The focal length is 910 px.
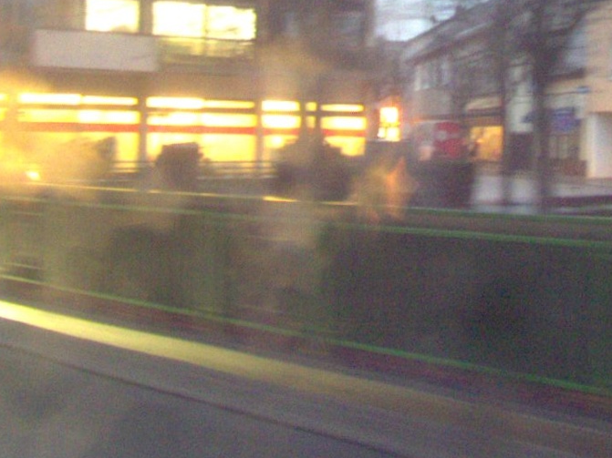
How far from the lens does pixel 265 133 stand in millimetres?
30649

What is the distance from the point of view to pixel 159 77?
29.4 meters

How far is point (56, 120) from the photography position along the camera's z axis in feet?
92.3

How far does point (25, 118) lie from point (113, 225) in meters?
16.8

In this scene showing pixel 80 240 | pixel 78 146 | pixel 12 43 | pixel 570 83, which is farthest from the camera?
pixel 570 83

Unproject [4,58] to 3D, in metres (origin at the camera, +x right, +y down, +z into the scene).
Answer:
(-8.40, -4.66, 25.39)

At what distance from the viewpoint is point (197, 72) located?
27888mm

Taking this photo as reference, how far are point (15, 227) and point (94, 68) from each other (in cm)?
1909

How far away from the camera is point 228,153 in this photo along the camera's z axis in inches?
1198

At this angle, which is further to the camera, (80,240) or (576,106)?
(576,106)

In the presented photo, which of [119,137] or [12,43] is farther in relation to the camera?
[119,137]

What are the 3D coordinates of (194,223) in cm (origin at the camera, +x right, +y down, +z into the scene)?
(-79, -5, 662)

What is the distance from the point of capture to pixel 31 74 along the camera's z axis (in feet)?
90.6

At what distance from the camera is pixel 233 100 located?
30.3 m

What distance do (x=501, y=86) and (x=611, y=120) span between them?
15.4ft

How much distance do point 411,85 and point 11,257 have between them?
104ft

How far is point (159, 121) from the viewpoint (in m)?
24.7

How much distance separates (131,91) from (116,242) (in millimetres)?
22602

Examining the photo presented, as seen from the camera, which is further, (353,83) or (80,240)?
(353,83)

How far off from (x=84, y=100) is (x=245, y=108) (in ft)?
17.5

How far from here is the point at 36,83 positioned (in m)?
27.7

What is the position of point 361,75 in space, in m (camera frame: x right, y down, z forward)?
(1.94, -5.24, 31.32)

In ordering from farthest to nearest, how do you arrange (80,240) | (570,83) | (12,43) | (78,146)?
(570,83), (78,146), (12,43), (80,240)
